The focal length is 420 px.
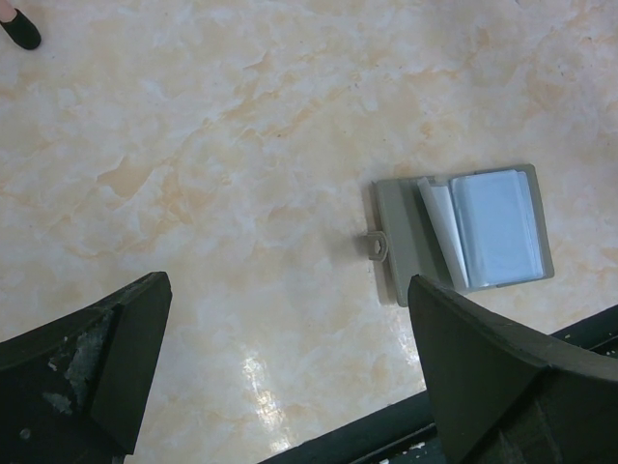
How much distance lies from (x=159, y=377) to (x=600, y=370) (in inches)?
11.90

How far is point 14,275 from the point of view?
0.973 ft

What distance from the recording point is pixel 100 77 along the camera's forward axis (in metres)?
0.327

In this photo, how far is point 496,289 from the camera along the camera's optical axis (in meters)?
0.375

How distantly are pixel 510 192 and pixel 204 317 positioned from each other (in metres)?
0.282

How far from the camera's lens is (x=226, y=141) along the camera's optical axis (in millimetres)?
341

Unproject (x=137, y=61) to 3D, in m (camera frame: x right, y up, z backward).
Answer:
(-0.141, 0.140, -0.334)

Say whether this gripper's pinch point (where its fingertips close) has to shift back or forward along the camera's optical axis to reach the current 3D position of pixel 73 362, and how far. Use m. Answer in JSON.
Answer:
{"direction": "back", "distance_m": 0.067}

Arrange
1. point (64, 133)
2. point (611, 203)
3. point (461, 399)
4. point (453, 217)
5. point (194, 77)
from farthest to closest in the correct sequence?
point (611, 203) > point (453, 217) > point (194, 77) > point (64, 133) > point (461, 399)

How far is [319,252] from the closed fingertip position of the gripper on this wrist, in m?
0.198

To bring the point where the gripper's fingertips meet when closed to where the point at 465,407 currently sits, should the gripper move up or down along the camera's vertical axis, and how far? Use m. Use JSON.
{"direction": "down", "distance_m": 0.023}

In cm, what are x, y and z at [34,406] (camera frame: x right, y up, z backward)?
(-4.8, -3.0, -6.9)

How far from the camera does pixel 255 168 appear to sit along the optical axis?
13.53 inches

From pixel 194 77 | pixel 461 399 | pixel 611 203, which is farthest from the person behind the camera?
pixel 611 203

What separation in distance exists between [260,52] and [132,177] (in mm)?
152

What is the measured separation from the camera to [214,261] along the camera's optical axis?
32.8 centimetres

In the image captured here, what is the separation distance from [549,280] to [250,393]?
283 millimetres

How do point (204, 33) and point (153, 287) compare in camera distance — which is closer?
point (153, 287)

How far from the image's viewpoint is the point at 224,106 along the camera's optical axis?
345 millimetres

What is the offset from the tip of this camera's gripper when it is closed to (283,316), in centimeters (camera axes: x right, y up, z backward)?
(-1.3, -4.8, -18.5)

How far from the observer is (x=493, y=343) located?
8.9cm

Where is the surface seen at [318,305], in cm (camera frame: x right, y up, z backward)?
(0.7, -6.0, -34.1)

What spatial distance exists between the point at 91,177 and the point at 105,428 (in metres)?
0.267

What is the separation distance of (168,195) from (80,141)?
0.081 metres

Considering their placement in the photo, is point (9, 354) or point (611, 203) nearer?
point (9, 354)

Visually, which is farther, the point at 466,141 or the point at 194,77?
the point at 466,141

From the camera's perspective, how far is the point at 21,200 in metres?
0.304
